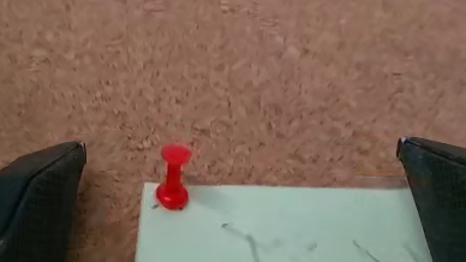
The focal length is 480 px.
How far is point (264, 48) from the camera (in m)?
0.147
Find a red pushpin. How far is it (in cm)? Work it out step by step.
Position in the image: (171, 191)
Opposite edges: (171, 208), (175, 144)
Apparent size = sqrt((175 - 171)^2 + (208 - 144)^2) = 64 px
Real size: about 1.4 cm
Depth = focal length * real size / apparent size = 480 * 1.4 / 64 = 10.5 cm
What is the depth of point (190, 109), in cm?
12.6
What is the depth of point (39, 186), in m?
0.078
